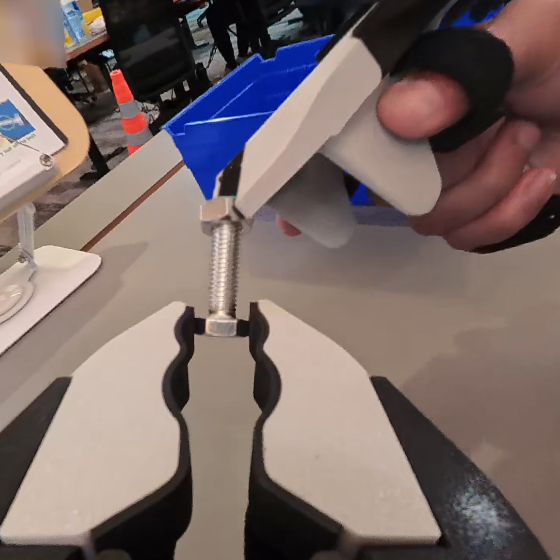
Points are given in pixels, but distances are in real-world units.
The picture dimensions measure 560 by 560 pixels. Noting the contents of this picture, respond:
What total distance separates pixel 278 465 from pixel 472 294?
0.28 m

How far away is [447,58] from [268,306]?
93 millimetres

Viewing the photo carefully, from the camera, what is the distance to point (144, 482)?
6.4 centimetres

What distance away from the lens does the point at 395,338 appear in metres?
0.29

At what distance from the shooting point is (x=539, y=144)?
203 millimetres

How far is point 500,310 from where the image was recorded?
29.3cm

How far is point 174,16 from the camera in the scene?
2738mm

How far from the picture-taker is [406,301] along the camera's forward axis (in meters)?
0.32

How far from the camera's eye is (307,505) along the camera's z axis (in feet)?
0.21

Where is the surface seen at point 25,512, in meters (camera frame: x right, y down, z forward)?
(-0.040, 0.037, 0.056)

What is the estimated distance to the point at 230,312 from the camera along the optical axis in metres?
0.14

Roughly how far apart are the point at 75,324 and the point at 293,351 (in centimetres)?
37.0

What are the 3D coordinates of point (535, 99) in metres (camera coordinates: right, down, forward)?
(0.093, -0.065, 0.183)

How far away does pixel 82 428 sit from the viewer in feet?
0.24

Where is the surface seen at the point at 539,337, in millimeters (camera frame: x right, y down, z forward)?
(152, 39, 270)
